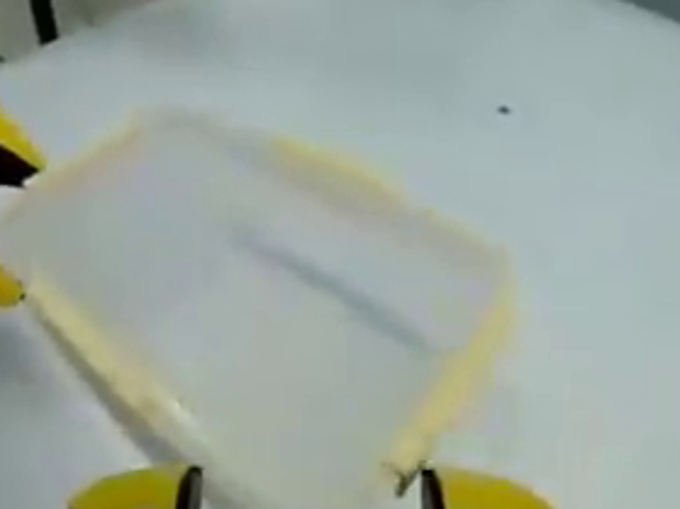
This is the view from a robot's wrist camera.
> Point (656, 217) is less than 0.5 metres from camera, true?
Yes
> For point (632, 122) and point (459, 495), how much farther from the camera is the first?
Approximately 0.29 metres
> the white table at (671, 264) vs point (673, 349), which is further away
The white table at (671, 264)
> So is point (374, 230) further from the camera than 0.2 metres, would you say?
Yes
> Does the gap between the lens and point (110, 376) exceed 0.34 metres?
No
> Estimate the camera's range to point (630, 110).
Approximately 0.40 metres
